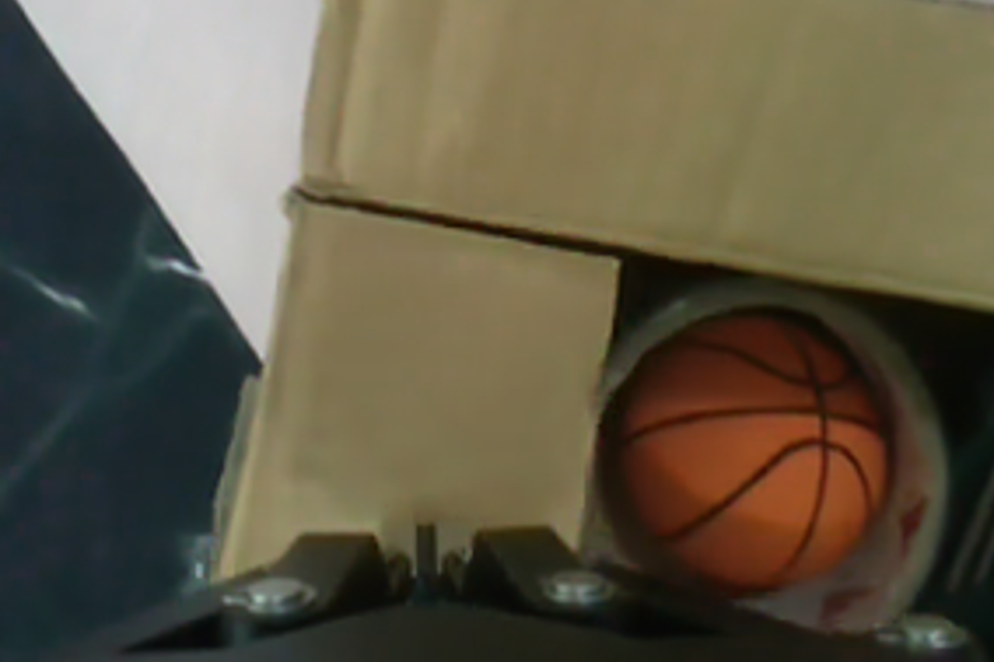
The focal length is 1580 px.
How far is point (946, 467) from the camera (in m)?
0.336
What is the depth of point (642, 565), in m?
0.361
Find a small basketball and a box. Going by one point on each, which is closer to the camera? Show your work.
Small basketball: at (743, 415), depth ≈ 34.3 cm
Box: at (603, 96), depth ≈ 24.2 cm
Comparison: 24.2 < 34.3
Closer: box
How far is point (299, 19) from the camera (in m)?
0.398
